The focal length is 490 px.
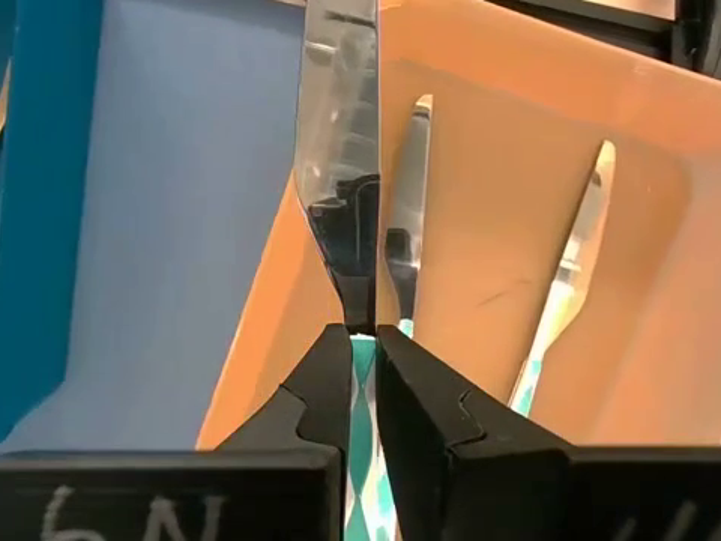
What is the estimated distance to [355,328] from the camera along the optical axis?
0.333ft

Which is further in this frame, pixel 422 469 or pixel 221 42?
pixel 221 42

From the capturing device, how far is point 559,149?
0.820 feet

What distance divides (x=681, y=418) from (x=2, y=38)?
39.0 centimetres

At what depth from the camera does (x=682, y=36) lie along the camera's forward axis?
22.8 centimetres

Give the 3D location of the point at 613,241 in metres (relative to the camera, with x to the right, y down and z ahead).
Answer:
(0.126, -0.015, 0.253)

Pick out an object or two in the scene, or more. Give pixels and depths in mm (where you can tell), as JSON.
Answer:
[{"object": "orange tray", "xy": [478, 181], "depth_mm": 250}, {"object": "handle", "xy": [364, 409]}, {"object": "silver knife", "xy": [341, 137], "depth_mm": 98}]

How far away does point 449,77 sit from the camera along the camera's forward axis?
9.36 inches

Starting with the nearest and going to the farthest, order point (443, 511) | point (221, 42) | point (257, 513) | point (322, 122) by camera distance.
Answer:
point (257, 513)
point (443, 511)
point (322, 122)
point (221, 42)

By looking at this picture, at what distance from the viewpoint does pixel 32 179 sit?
20.0 centimetres

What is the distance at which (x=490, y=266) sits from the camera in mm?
255

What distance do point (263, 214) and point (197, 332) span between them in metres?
0.07

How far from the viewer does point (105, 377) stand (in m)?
0.26

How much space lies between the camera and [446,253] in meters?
0.25

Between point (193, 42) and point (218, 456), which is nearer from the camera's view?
point (218, 456)

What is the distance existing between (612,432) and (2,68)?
0.38 meters

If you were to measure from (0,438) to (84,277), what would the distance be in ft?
0.29

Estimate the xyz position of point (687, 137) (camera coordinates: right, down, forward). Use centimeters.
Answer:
(14.4, -5.9, 22.5)
